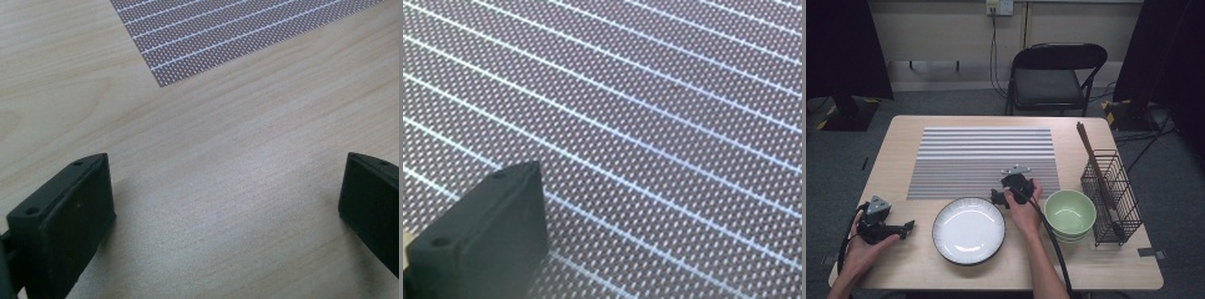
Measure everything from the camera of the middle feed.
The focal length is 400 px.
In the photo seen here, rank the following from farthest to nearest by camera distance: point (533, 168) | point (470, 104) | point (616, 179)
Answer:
point (470, 104)
point (616, 179)
point (533, 168)

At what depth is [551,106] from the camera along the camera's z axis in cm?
12.8

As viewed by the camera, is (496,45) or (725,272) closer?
(725,272)

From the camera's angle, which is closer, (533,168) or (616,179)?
(533,168)

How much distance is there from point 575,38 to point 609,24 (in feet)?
0.041

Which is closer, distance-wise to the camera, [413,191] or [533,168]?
[533,168]

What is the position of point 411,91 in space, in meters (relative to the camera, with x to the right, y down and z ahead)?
(-0.060, -0.018, 0.139)

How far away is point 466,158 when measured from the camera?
123mm

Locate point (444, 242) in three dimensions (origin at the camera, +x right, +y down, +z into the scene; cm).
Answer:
(-2.4, 1.4, 6.5)

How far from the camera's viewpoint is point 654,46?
13.5cm

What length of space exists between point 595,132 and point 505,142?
27 millimetres

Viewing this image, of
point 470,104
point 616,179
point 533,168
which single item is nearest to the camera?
point 533,168

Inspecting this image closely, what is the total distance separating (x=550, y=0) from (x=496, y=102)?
4.7 centimetres

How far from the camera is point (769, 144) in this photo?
110 mm

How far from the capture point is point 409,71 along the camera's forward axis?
144 mm

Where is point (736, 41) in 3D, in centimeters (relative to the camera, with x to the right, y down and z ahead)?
(4.5, -3.7, 13.2)

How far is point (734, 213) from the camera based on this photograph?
10.2 centimetres

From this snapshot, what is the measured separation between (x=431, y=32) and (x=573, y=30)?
0.050 m

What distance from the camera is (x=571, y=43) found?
14.1cm

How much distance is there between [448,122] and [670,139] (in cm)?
6.7

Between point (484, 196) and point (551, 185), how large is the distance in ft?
0.123

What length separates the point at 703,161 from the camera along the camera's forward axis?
111 mm

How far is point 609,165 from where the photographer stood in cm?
11.5
